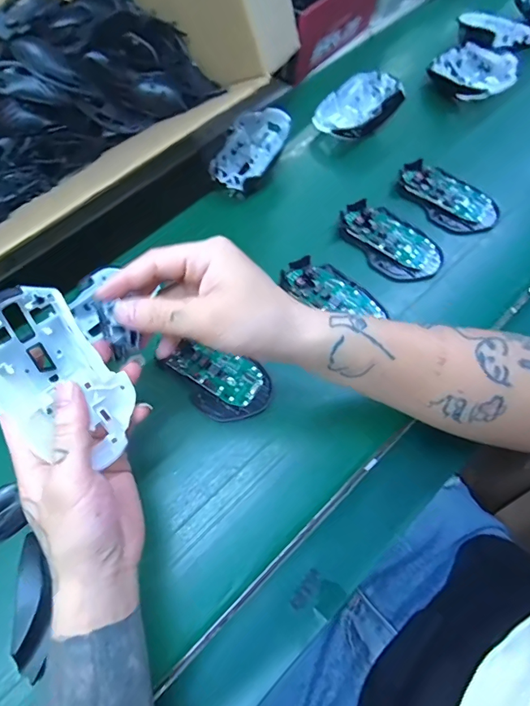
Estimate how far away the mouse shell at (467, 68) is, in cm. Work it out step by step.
Edge pixels: (430, 63), (515, 83)
Actual size: about 11.4 cm
Size in the image = sqrt((515 - 430)^2 + (83 - 63)^2) = 87 px
Focal length: about 410 px
Distance from the camera = focal length * actual size / size in the image = 410 * 11.4 / 87 = 53.7 cm
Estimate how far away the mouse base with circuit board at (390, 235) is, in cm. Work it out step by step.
Edge pixels: (340, 211), (435, 274)
Actual size: about 12.4 cm
Size in the image = sqrt((435 - 340)^2 + (274 - 211)^2) = 114 px
Distance from the camera = focal length * actual size / size in the image = 410 * 12.4 / 114 = 44.6 cm
